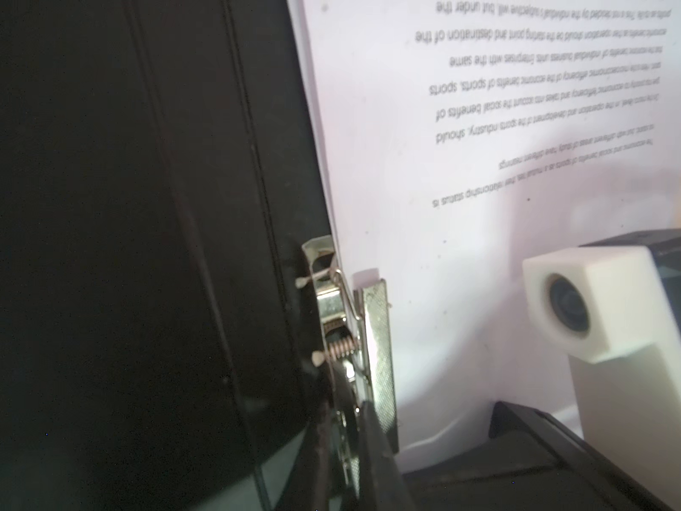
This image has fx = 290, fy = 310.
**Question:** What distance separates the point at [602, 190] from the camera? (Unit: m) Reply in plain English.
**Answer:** Looking through the camera, the point at [602, 190] is about 0.133 meters away.

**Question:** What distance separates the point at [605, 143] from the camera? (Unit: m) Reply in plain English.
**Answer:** Looking through the camera, the point at [605, 143] is about 0.128 meters away.

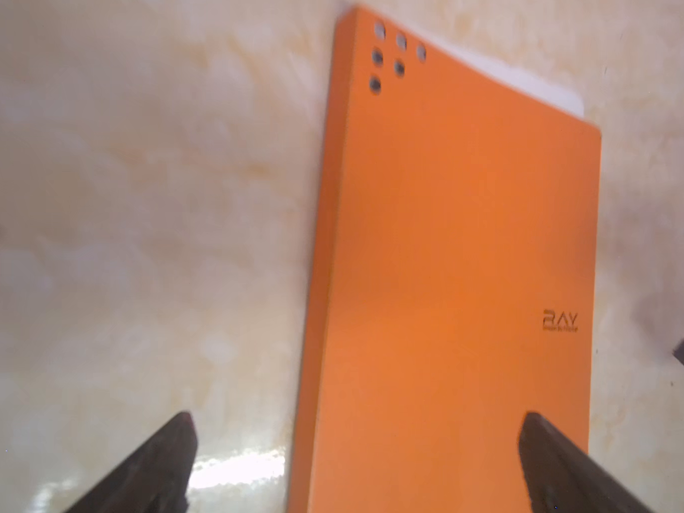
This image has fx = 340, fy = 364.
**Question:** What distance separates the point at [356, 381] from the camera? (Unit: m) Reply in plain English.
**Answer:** Looking through the camera, the point at [356, 381] is about 0.171 meters away.

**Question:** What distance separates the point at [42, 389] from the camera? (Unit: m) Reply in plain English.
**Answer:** Looking through the camera, the point at [42, 389] is about 0.142 meters away.

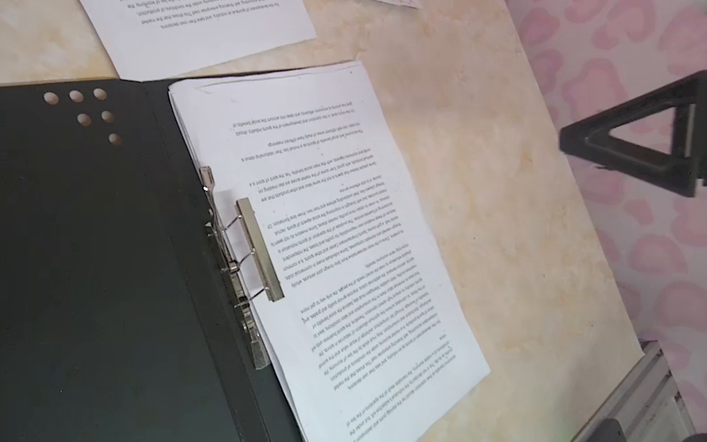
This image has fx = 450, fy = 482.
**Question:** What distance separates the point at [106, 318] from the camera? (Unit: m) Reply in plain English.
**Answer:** Looking through the camera, the point at [106, 318] is about 0.236 meters away.

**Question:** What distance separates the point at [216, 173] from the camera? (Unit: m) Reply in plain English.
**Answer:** Looking through the camera, the point at [216, 173] is about 0.311 meters away.

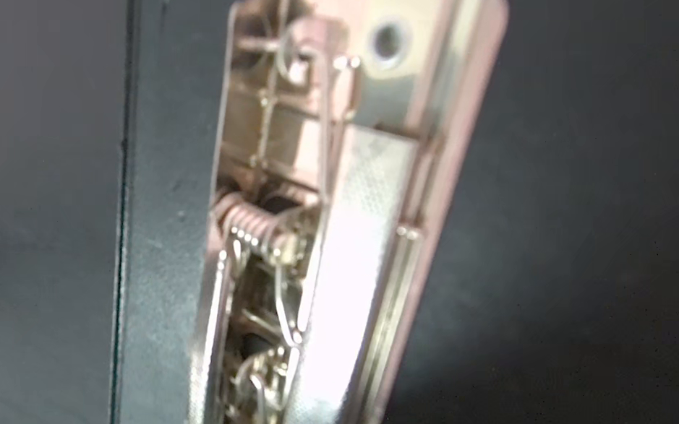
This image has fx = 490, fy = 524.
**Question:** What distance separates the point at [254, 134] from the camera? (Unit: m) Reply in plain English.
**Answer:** Looking through the camera, the point at [254, 134] is about 0.074 meters away.

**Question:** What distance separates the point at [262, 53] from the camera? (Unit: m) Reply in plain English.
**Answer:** Looking through the camera, the point at [262, 53] is about 0.071 meters away.

